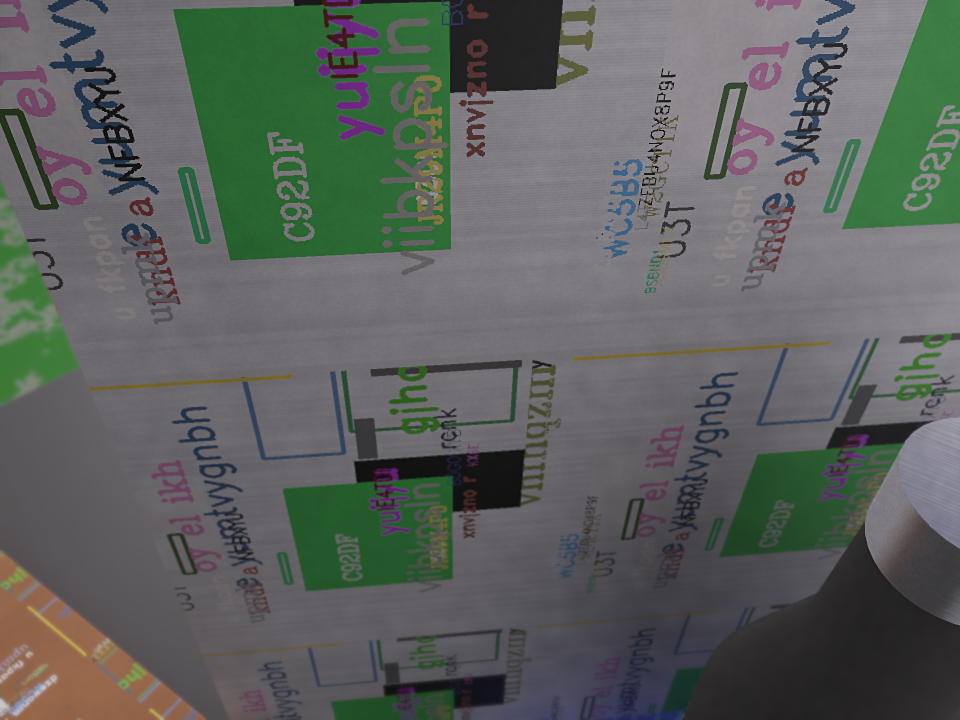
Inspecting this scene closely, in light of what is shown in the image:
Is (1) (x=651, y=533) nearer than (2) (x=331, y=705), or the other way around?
(1) (x=651, y=533)

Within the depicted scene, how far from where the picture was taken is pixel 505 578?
0.882 ft

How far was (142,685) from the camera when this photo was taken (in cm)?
31.9

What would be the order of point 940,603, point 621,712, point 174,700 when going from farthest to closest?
point 621,712 > point 174,700 > point 940,603

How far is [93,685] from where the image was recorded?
31.9 cm

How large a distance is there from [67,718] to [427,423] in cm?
19.3

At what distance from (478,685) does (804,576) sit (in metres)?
0.12

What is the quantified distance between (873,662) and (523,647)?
0.510 feet

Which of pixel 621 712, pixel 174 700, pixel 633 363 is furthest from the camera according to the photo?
pixel 621 712

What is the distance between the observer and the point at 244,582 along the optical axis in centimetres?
25.6

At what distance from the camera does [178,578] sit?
0.824 ft

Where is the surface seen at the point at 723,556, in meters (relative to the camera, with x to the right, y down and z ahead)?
(0.073, 0.059, 0.273)

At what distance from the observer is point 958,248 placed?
19.3cm

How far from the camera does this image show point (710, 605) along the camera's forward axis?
0.29 m

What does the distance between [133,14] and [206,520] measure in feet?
0.44

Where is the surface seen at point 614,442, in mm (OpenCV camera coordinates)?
(34, 21, 228)

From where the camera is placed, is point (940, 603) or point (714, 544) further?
point (714, 544)

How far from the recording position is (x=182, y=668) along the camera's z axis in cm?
36.5

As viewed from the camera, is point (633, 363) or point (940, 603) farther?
point (633, 363)

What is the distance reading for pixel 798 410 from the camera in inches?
8.92

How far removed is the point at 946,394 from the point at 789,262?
0.231ft

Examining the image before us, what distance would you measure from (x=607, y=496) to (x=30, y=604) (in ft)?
0.76

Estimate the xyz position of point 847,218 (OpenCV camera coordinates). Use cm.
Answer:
(7.4, -2.9, 18.4)
